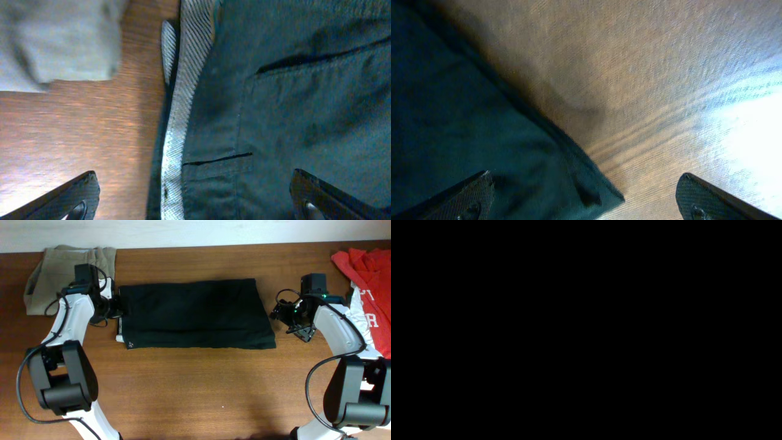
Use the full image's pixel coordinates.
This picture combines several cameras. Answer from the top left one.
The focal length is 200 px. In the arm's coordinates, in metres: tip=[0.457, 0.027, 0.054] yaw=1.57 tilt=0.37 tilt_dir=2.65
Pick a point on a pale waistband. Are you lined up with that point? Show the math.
Pale waistband: at (186, 110)
Going straight down, the gripper lands at: (181, 144)
Gap right in the picture ≈ 0.003 m
Gap up in the picture ≈ 0.027 m
Picture right, in the arm's axes = (cos(yaw), sin(yaw)) = (cos(1.57), sin(1.57)) = (0.001, 1.000)
Picture up, in the arm's axes = (-sin(yaw), cos(yaw)) = (-1.000, 0.001)
Move = gap right × picture right + gap up × picture up = 0.003 × (0.001, 1.000) + 0.027 × (-1.000, 0.001) = (-0.027, 0.003) m
Target = tip + move = (0.457, 0.027) + (-0.027, 0.003) = (0.430, 0.030) m
Distance to move = √((-0.027)² + 0.003²) = 0.027 m
Lined up (within 0.02 m)? 0.027 ≥ 0.02, so no
